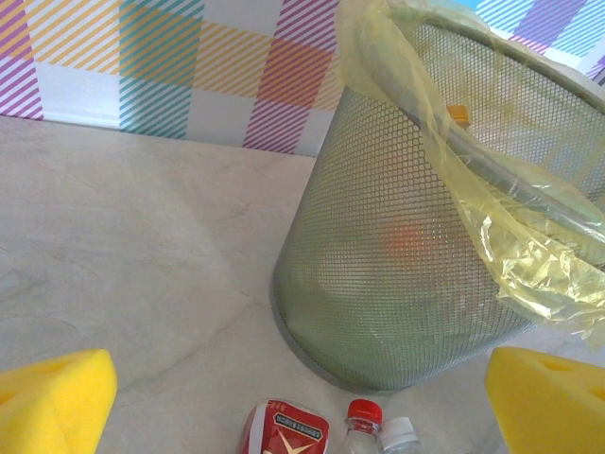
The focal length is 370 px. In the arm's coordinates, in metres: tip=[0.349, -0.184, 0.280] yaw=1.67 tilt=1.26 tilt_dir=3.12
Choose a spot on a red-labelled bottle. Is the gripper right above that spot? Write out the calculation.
Red-labelled bottle: at (361, 437)
Going straight down, the gripper lands: below the image
Gap right in the image ≈ 0.142 m
Gap up in the image ≈ 0.057 m
Image right, in the arm's axes = (cos(yaw), sin(yaw)) = (cos(1.67), sin(1.67)) = (-0.099, 0.995)
Image up, in the arm's axes = (-sin(yaw), cos(yaw)) = (-0.995, -0.099)
Move = gap right * image right + gap up * image up = 0.142 * (-0.099, 0.995) + 0.057 * (-0.995, -0.099) = (-0.071, 0.136) m
Target = tip + move = (0.349, -0.184) + (-0.071, 0.136) = (0.278, -0.048) m
Distance to move = sqrt((-0.071)^2 + 0.136^2) = 0.153 m
Lined up (within 0.02 m)? 0.153 >= 0.02, so no
